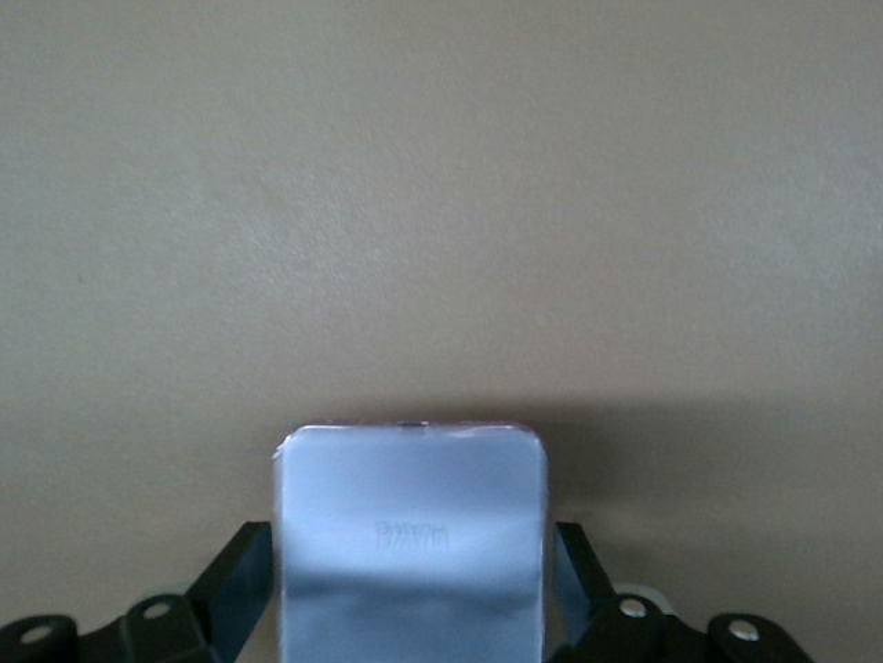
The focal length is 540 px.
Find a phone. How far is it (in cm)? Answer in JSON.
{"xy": [411, 524], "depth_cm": 12.9}
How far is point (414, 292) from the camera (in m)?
0.167
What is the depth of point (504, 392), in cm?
16.7
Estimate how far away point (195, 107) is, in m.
0.165
